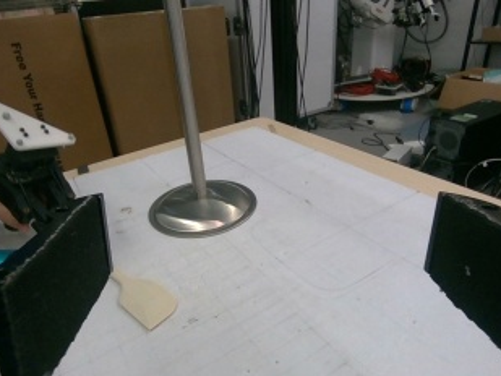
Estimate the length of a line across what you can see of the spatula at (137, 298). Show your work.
True size ~ 3.9 cm
Edge pixels: (127, 310), (152, 281)
Apparent size = sqrt((152 - 127)**2 + (310 - 281)**2) = 38 px
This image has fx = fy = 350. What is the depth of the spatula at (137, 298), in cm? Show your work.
Depth = focal length * true size / apparent size = 350 * 3.9 / 38 = 35.9 cm
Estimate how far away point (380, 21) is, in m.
2.652
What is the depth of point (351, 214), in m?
0.434
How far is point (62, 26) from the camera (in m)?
1.646
